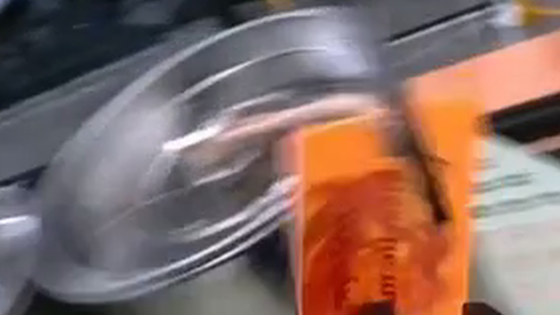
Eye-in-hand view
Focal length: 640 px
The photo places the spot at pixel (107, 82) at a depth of 3516 mm.
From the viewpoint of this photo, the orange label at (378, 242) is 103 mm away.
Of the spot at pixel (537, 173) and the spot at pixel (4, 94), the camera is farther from the spot at pixel (4, 94).
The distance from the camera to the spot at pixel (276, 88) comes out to 173 mm.
